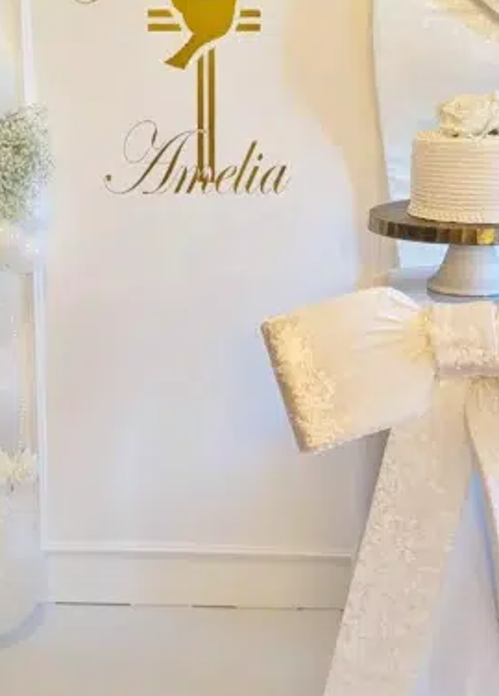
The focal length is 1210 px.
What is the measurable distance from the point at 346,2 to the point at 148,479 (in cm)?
116

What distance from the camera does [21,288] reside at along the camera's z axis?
8.94 feet

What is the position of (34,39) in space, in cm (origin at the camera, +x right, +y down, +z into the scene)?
(-47, -68, 260)

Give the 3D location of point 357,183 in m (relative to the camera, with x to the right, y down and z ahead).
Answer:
(0.24, -0.36, 2.63)

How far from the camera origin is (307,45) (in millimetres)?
2565

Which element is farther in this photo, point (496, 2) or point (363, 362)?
point (496, 2)

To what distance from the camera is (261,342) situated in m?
2.75

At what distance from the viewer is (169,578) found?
2886 millimetres

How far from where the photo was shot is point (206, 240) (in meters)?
2.68

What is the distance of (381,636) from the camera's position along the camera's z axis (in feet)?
6.84

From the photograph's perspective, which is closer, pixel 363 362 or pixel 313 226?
pixel 363 362

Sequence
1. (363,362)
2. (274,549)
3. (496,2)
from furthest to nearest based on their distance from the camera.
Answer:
1. (274,549)
2. (496,2)
3. (363,362)

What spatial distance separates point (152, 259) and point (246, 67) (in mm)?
477

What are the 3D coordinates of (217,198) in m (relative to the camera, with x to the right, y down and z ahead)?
(-0.07, -0.33, 2.66)

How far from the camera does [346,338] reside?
193cm

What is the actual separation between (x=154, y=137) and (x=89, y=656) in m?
1.13

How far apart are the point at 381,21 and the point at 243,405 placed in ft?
2.98

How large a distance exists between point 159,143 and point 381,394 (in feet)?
3.14

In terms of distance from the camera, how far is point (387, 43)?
2.49 metres

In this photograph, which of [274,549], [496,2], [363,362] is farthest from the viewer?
[274,549]

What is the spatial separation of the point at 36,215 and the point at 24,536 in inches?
27.5

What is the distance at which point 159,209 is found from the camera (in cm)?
267

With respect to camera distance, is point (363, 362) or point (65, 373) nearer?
point (363, 362)
